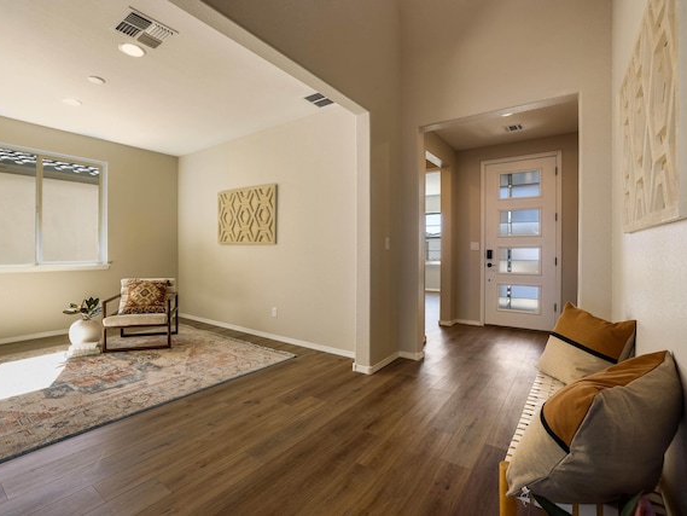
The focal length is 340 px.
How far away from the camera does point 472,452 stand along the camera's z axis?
197cm

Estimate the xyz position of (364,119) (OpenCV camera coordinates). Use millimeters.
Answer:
(186, -1292, 3178)

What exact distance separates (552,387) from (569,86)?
2332mm

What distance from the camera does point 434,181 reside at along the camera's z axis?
9.09 m

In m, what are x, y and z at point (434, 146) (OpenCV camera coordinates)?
(1.23, -1.52, 4.71)

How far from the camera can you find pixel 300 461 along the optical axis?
187 cm

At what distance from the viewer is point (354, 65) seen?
2.89 meters

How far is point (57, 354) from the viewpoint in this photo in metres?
3.68

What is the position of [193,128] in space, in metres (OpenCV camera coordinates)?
(-2.02, -1.73, 4.51)

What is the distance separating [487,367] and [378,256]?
59.9 inches

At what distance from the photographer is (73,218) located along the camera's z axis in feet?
15.8

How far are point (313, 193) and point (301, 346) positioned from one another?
1.87 meters

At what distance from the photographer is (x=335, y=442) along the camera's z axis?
2.05 metres

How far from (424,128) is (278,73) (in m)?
1.57

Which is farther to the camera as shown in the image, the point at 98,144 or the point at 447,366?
the point at 98,144

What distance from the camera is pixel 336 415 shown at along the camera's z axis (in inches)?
94.5

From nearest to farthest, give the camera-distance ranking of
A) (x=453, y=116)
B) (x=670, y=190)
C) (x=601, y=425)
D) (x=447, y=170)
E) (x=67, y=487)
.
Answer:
(x=601, y=425), (x=670, y=190), (x=67, y=487), (x=453, y=116), (x=447, y=170)

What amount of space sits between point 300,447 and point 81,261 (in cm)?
473

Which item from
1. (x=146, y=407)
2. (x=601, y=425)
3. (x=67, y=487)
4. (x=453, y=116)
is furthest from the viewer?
(x=453, y=116)

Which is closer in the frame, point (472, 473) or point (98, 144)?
point (472, 473)

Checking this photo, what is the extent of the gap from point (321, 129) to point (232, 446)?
3.32m

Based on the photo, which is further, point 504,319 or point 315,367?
point 504,319

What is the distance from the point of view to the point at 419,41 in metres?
3.59
